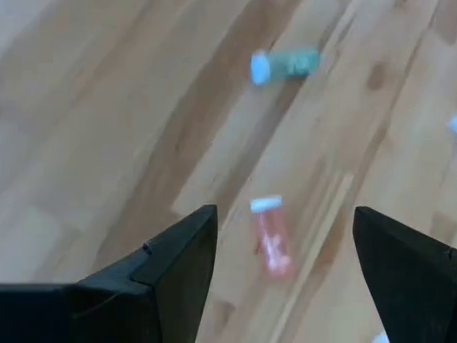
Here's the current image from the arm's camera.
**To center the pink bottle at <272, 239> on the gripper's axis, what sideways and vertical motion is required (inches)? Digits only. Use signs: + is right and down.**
(-0.1, 3.9)

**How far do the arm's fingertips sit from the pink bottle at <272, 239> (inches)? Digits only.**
6.8

